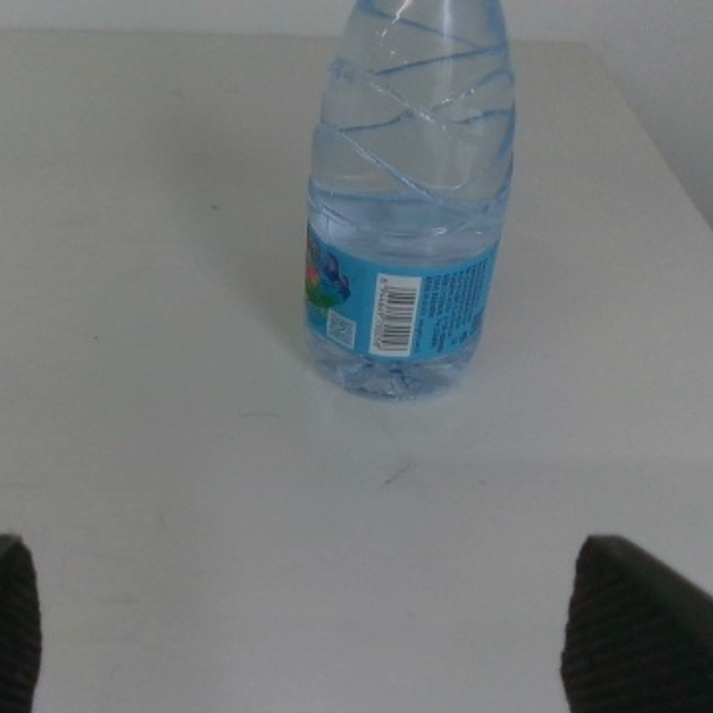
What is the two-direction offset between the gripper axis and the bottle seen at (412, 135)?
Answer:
right 35 millimetres; up 41 millimetres
